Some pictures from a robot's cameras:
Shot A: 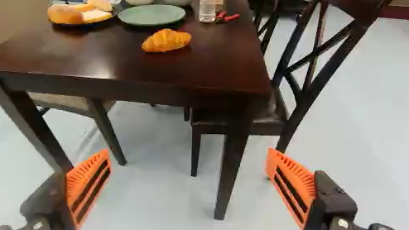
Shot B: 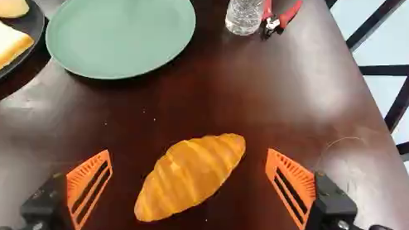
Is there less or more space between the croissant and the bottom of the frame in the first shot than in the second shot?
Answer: more
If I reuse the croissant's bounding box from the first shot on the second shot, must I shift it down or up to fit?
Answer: down
